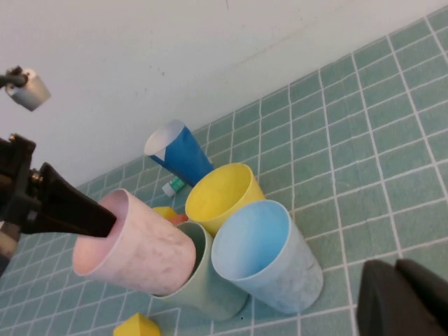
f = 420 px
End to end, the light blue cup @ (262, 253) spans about 10.3 cm.
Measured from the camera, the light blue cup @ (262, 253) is 40.1 cm away.
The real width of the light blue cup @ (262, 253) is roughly 7.1 cm.
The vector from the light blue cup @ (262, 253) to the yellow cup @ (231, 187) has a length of 9.0 cm.
